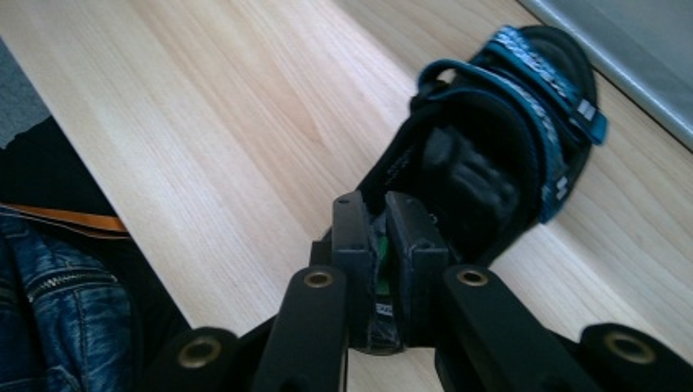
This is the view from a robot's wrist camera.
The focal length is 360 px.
Along the optical axis, what's the offset from the spot at pixel (468, 376) to the spot at pixel (183, 105)? Use a full sentence.

The range offset of the spot at pixel (183, 105) beyond the spot at pixel (468, 376) is 162 mm.

Estimate how far from the lens the spot at pixel (102, 322) is. Use a full sentence.

Seen from the camera, the spot at pixel (102, 322) lies at a depth of 242 mm.

Please report the distance between the lens and the spot at pixel (87, 252). Use a full sentence.

The range from the camera to the spot at pixel (87, 252) is 272 mm.

